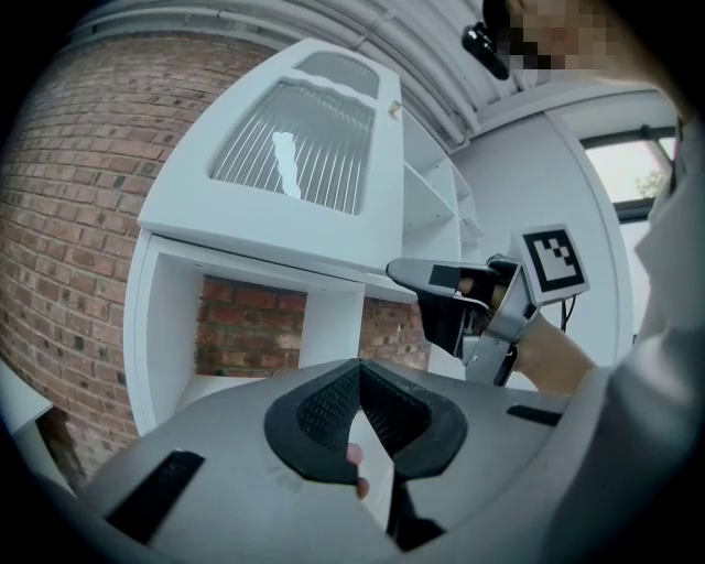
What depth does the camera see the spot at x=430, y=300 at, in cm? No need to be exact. 18 centimeters.
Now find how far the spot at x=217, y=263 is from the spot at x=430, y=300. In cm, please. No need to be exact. 23 centimeters.
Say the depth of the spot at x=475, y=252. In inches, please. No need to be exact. 27 inches.
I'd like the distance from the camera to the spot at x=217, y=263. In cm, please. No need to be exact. 14 centimeters.
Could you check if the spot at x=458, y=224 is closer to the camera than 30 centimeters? No.
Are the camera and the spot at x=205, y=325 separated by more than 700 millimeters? No.
